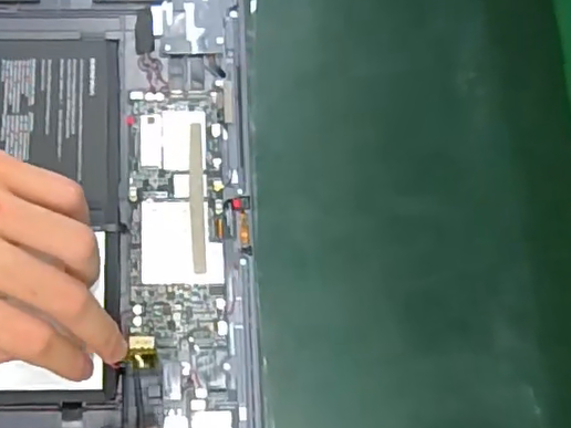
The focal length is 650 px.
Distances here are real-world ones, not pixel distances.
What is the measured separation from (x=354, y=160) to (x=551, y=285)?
0.107 metres

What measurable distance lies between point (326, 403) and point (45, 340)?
0.480 ft

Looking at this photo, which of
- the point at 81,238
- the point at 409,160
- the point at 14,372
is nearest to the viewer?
the point at 81,238

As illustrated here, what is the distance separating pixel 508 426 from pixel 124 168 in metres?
0.216

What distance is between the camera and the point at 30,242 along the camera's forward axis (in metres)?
0.234

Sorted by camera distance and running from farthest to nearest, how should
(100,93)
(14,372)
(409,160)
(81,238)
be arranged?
(409,160)
(100,93)
(14,372)
(81,238)

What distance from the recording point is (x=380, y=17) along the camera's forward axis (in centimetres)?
36.0

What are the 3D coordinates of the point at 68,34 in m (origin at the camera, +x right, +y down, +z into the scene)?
(-0.110, -0.091, 0.316)

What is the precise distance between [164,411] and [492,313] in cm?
16.2

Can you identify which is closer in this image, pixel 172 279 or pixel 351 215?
pixel 172 279

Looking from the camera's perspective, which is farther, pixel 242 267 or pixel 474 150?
pixel 474 150

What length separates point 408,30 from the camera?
0.361 meters

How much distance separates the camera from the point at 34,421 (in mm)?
280

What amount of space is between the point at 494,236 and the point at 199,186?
0.476ft

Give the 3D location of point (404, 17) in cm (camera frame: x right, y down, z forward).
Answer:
(6.1, -10.5, 36.4)

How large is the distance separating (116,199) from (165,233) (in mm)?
29

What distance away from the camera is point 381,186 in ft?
1.127

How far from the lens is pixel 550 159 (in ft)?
1.158

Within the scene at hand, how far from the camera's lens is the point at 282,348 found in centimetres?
32.4

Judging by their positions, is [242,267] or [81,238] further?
[242,267]

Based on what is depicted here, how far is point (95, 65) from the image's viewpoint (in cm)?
31.5

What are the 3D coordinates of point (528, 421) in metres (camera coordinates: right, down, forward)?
(0.109, 0.096, 0.334)

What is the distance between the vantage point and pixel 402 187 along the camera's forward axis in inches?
13.58
